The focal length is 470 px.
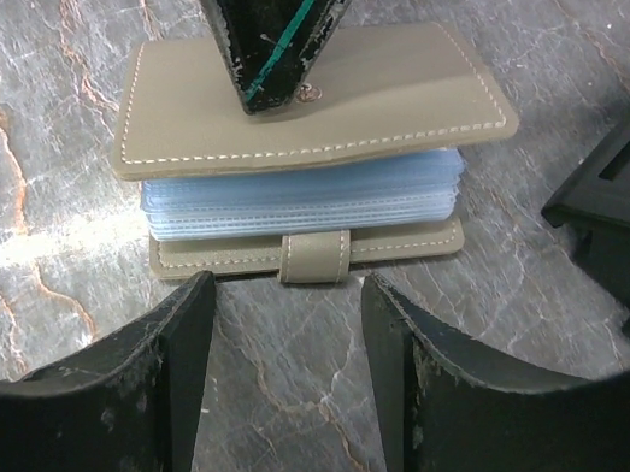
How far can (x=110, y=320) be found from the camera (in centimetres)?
14.9

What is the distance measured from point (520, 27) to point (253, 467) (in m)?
0.192

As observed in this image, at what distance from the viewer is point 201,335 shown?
0.418ft

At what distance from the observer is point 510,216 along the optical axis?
0.174 metres

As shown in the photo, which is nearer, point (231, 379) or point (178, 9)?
point (231, 379)

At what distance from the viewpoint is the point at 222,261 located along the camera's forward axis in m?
0.148

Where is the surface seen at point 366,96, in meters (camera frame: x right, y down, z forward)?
(0.014, -0.038, 0.130)

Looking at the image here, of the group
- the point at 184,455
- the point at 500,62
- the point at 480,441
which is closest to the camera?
the point at 480,441

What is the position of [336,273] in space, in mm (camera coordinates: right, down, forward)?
(7, 12, 154)

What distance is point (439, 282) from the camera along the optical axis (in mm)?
165

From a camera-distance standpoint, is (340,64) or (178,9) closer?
(340,64)

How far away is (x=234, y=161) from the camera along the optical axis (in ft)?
0.374

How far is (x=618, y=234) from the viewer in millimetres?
132

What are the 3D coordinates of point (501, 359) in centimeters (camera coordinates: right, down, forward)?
(3.2, 2.1, 8.3)

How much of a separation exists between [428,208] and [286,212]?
4.5 centimetres

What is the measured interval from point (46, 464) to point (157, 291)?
0.102 meters

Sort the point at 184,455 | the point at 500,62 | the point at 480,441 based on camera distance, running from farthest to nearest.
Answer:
the point at 500,62, the point at 184,455, the point at 480,441

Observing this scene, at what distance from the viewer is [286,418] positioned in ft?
0.493

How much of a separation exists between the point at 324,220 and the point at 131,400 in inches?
3.33

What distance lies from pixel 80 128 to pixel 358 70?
0.322 ft

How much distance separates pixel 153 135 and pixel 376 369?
0.277 feet

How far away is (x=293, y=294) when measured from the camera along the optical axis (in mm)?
158

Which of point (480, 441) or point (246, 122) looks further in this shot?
point (246, 122)
